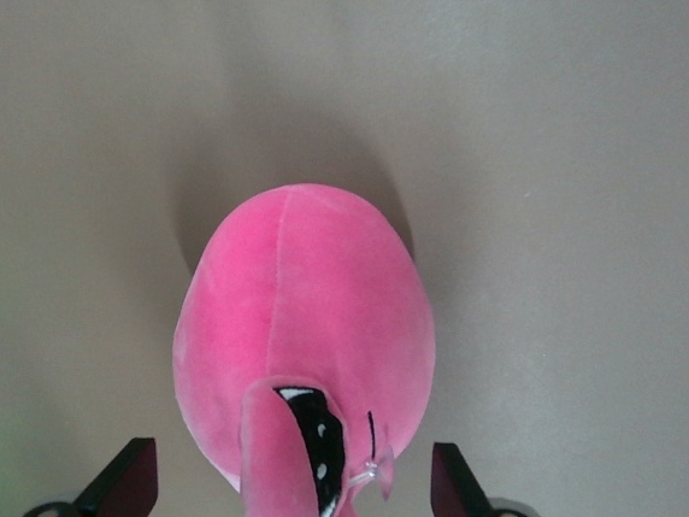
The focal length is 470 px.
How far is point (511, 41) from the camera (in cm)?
23.1
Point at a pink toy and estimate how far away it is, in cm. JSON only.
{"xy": [302, 374], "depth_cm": 18.4}
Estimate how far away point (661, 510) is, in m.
0.34
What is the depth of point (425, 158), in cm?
26.3
